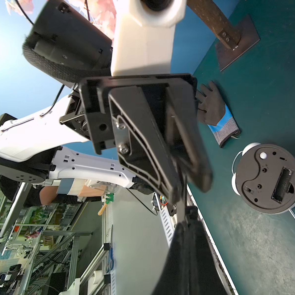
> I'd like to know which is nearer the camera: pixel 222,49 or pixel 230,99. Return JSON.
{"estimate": "pixel 230,99"}
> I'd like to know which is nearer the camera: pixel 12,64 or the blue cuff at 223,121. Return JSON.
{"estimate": "blue cuff at 223,121"}
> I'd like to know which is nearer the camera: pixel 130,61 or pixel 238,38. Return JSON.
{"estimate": "pixel 130,61"}
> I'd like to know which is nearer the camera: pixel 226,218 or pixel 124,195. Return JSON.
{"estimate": "pixel 226,218"}
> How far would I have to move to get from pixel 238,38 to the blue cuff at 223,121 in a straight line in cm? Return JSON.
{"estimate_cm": 27.0}
